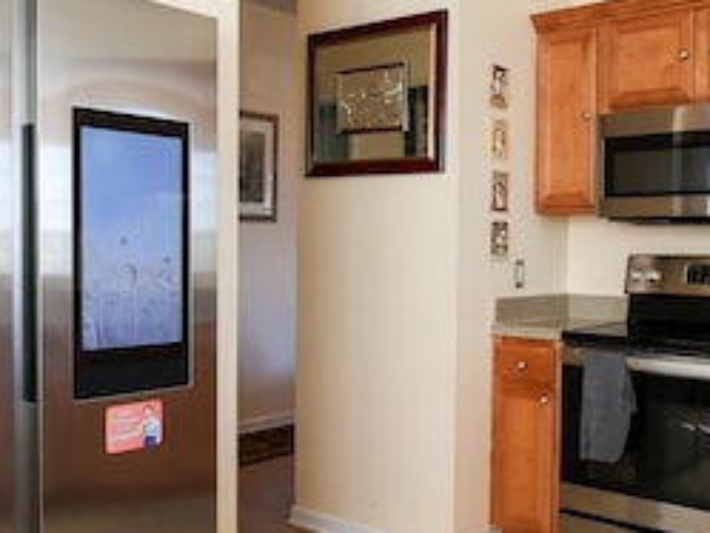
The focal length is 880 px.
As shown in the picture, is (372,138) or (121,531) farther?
(372,138)

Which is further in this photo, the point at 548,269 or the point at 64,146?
the point at 548,269

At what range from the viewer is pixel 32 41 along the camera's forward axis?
1842mm

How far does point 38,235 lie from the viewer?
1838 millimetres

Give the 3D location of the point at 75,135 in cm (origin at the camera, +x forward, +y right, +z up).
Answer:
(189, -60, 28)

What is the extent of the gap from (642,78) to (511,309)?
1.06 metres

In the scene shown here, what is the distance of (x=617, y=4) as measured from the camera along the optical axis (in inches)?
137

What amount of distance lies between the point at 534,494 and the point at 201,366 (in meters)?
1.83

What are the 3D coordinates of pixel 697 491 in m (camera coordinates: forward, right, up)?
(2.96, 1.17, -0.77)

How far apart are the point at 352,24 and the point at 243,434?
2.94m

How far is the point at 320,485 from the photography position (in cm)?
385

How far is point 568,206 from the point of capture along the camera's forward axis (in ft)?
12.0

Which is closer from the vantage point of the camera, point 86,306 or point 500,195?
point 86,306

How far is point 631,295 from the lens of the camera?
12.2 ft

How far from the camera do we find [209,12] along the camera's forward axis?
2.40 metres

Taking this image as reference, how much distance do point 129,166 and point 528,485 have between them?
2.21 meters

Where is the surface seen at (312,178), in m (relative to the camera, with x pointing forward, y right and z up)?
(3.87, -0.18, 0.39)

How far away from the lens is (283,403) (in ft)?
19.5

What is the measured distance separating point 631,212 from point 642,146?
259 mm

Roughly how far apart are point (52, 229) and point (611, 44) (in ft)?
8.25

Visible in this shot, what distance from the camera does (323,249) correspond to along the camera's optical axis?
151 inches
